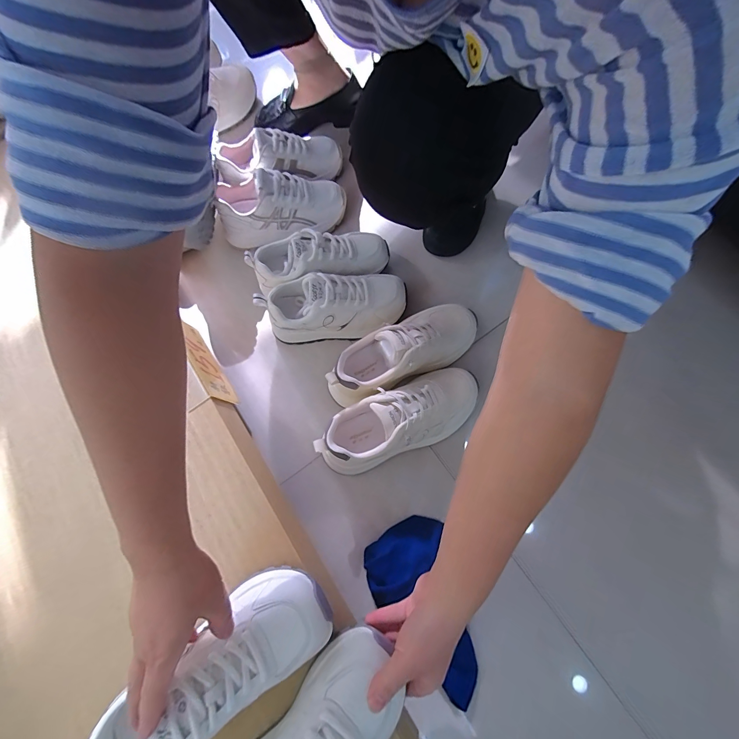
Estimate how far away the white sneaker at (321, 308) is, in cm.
54.3
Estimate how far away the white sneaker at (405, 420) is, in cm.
47.9
